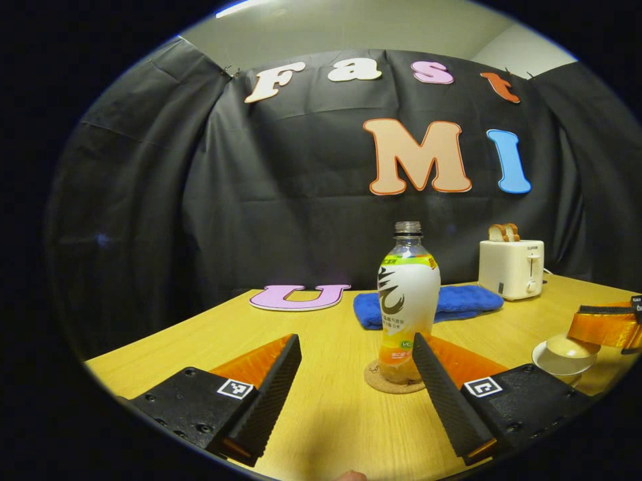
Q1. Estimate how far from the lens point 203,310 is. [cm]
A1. roughly 71.3 cm

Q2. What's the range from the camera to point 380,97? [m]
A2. roughly 0.676 m

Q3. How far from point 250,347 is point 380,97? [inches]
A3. roughly 40.0 in

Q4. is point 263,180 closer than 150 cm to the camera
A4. yes

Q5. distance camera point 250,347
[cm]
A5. roughly 32.5 cm

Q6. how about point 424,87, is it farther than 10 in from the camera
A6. yes

